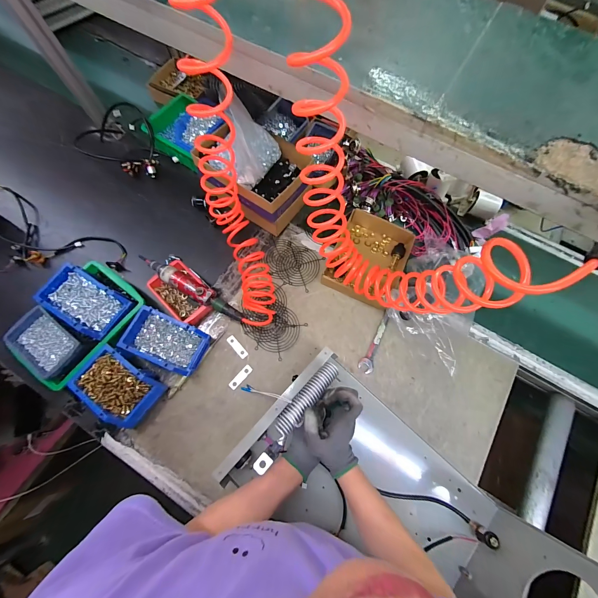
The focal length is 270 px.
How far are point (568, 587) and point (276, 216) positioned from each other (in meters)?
0.94

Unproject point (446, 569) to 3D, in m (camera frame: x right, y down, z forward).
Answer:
(0.282, 0.516, 0.510)

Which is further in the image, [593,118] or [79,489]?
[79,489]

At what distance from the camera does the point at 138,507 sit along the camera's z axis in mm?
310

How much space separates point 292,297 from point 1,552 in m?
1.44

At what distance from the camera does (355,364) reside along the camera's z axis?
633 mm

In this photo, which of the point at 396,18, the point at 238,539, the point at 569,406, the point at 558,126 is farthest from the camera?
the point at 569,406

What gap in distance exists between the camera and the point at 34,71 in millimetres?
947

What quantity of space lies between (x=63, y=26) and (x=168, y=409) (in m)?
1.32

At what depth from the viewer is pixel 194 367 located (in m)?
0.60

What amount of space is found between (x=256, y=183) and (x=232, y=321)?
0.34m

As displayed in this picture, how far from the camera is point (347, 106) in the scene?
38.7 centimetres

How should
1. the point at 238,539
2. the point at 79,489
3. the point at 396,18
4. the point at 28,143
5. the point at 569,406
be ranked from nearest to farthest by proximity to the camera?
the point at 238,539
the point at 396,18
the point at 569,406
the point at 28,143
the point at 79,489

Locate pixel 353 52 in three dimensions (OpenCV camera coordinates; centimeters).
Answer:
(7.8, -35.6, 38.7)

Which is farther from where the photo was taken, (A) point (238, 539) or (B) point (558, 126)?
(B) point (558, 126)

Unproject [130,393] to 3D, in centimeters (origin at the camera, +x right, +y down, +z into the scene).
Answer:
(-34.9, 19.6, 55.5)

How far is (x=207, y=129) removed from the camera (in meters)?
0.72

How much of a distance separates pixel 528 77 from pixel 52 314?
913 mm

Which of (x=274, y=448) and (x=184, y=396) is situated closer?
(x=274, y=448)

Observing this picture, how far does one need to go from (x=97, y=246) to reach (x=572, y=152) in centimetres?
96.5

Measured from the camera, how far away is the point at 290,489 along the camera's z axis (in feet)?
1.50

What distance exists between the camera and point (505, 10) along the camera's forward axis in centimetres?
41.4

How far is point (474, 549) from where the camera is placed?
0.51 m
